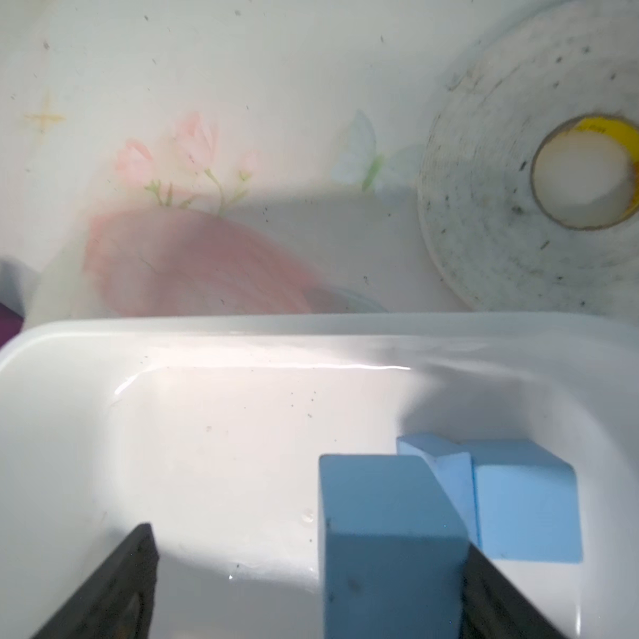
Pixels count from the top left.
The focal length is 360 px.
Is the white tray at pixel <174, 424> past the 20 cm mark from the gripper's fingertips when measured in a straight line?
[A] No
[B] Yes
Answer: A
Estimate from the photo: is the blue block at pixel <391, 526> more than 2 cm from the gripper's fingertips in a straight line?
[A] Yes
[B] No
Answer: A
